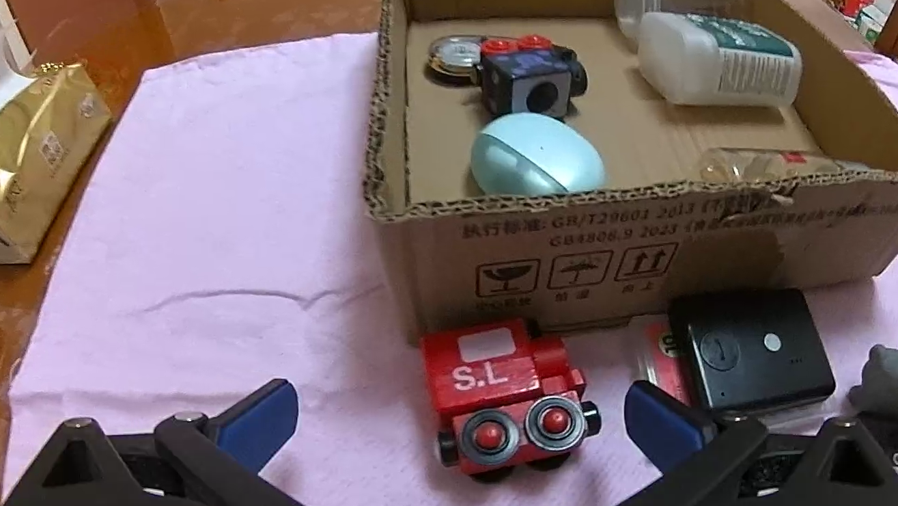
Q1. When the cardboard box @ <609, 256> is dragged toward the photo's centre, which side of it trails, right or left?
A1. right

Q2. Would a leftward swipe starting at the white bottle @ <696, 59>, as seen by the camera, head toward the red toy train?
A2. yes

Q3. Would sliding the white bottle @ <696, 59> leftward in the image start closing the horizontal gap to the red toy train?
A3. yes

